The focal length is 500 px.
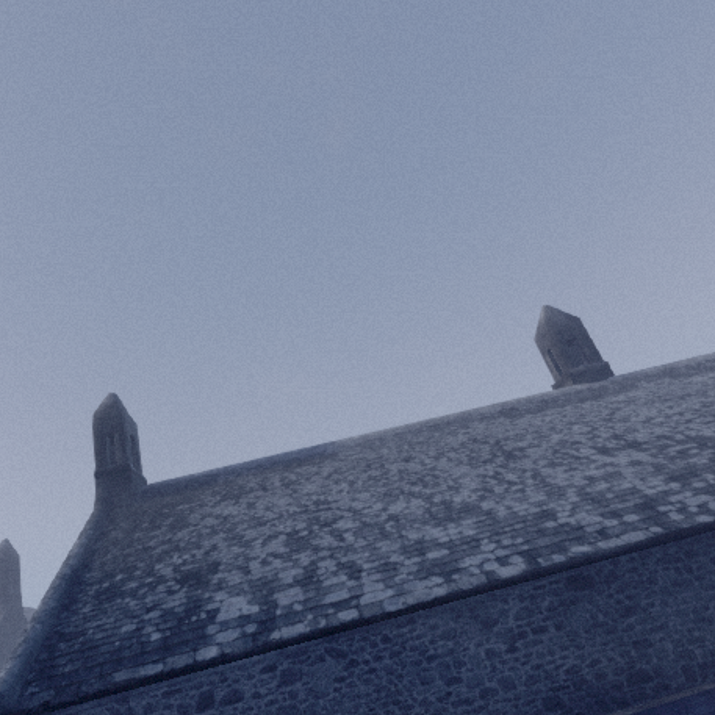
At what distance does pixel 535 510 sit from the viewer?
13160mm

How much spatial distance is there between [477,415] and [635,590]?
9.30 meters

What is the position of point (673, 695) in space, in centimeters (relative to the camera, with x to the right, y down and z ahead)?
(628, 687, 1011)

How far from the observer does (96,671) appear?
9410 mm

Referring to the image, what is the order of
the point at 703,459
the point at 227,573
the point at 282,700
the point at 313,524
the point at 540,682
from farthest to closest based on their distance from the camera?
the point at 703,459 > the point at 313,524 > the point at 227,573 > the point at 540,682 > the point at 282,700

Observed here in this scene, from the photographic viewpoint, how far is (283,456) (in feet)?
60.6

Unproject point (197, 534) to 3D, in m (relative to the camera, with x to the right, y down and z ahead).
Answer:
(-4.74, 5.32, 13.93)

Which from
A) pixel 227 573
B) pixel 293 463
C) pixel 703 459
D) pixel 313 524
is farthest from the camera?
pixel 293 463

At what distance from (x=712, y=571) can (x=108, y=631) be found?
45.0 ft

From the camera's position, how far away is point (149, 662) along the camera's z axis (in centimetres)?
952

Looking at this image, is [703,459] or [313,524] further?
[703,459]

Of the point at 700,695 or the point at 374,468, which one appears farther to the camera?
the point at 374,468

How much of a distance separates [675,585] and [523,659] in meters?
3.86

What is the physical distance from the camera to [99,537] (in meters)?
14.4

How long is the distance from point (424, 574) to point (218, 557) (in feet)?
18.1

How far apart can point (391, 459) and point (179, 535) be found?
7.39m

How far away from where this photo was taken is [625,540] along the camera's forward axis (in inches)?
458

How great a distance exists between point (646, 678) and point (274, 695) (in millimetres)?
7635

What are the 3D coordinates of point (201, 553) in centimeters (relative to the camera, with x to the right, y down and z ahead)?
(-436, 551, 1303)

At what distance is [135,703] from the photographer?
9.07m

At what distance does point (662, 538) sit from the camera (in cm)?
1165

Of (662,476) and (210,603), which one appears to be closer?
(210,603)

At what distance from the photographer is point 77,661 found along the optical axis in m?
9.74
